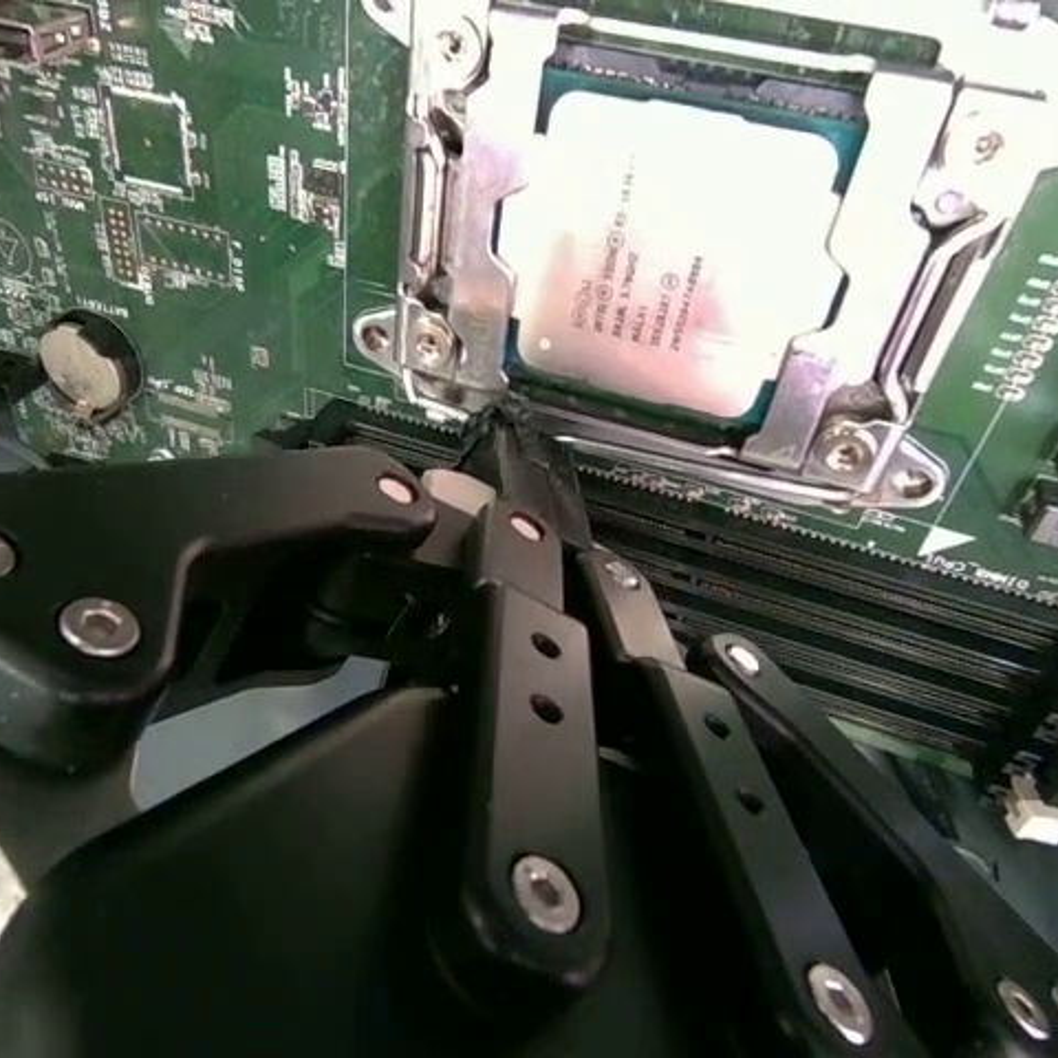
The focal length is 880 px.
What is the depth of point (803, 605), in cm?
15.8
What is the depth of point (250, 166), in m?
0.150
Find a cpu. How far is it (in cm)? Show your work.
Position in the image: (691, 245)
Edge pixels: (504, 212), (833, 294)
Size in pixels = sqrt((833 - 504)^2 + (294 - 212)^2) = 339 px
True size ≈ 4.9 cm
Distance from the camera = focal length * true size / size in pixels = 880 * 4.9 / 339 = 12.7 cm
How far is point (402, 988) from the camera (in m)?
0.062
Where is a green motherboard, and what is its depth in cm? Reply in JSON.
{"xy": [197, 199], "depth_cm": 15.8}
